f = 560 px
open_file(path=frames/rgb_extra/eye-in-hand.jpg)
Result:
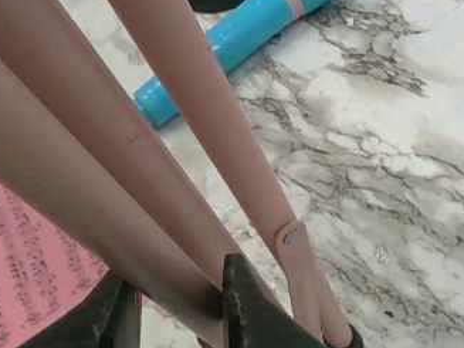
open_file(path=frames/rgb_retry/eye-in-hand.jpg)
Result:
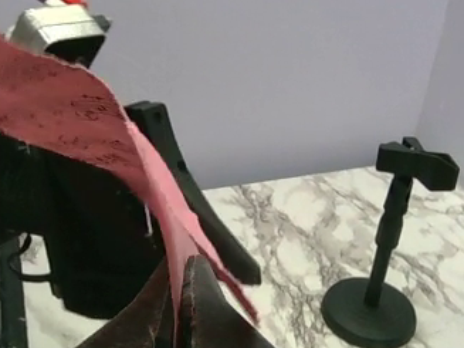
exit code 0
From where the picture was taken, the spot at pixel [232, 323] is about 95 mm away.
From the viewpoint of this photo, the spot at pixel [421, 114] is 1035 mm away.
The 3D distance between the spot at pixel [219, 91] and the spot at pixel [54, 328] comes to 433 mm.
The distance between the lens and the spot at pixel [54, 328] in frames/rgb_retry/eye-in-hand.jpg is 614 mm.
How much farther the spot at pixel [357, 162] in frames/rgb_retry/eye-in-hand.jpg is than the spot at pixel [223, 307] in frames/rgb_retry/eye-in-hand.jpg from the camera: 932 mm.
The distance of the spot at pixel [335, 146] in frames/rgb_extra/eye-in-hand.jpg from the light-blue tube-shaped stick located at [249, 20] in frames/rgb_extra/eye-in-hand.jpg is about 118 mm.
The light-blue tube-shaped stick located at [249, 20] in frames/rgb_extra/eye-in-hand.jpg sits 415 mm from the camera.
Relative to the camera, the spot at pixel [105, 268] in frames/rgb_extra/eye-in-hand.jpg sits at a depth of 376 mm.
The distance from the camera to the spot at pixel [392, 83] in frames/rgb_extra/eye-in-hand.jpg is 386 mm.
